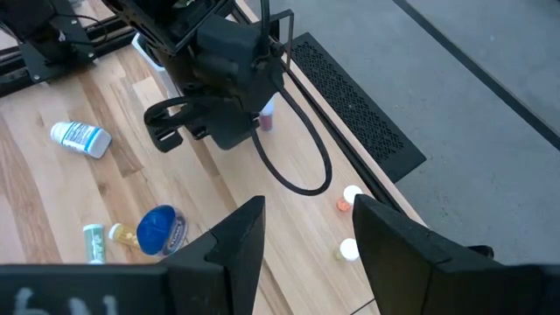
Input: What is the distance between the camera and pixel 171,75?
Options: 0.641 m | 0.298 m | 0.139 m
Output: 0.298 m
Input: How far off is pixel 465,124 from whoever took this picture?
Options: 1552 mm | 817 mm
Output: 1552 mm
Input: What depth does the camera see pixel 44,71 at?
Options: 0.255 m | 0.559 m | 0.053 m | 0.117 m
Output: 0.559 m
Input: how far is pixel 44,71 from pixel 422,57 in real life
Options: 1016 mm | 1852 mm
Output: 1852 mm
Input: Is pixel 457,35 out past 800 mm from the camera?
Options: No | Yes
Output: Yes
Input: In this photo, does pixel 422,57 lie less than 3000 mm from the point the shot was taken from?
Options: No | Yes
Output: Yes
